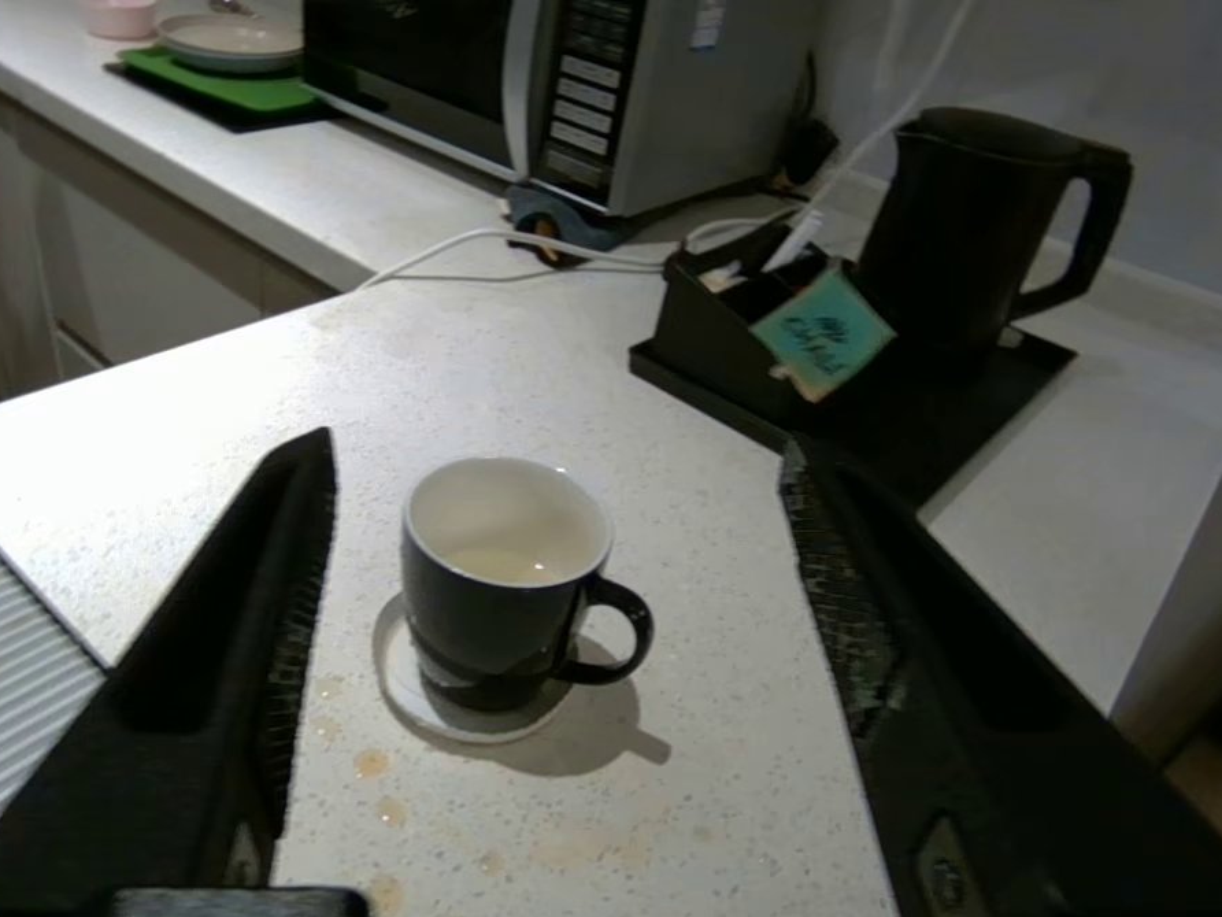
<question>Rotate the picture 90 degrees clockwise. Does the cup @ (506,532) end up below or above the matte black kettle @ (987,166)?</question>
<answer>Above.</answer>
<question>Would choosing the cup @ (506,532) be an error if the request was for whichever of the cup @ (506,532) and the matte black kettle @ (987,166) is further left in the image?</question>
<answer>No.</answer>
<question>With a depth crop keeping only points closer than some threshold, which of the cup @ (506,532) or the matte black kettle @ (987,166) could be kept while the other is removed?</question>
<answer>The cup.</answer>
